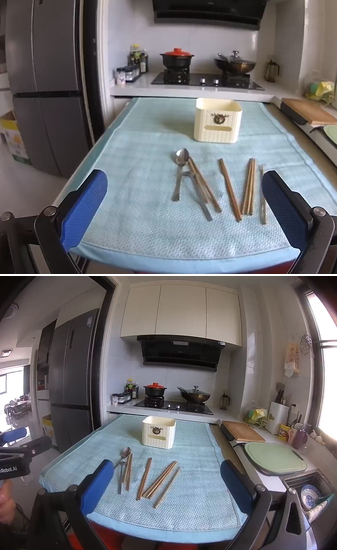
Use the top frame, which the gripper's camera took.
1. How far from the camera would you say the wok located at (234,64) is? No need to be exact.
About 109 centimetres.
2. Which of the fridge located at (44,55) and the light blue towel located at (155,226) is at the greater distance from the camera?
That would be the fridge.
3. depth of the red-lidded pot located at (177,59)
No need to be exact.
It's about 117 centimetres away.
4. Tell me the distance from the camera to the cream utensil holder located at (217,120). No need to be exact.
Maybe 60 centimetres.
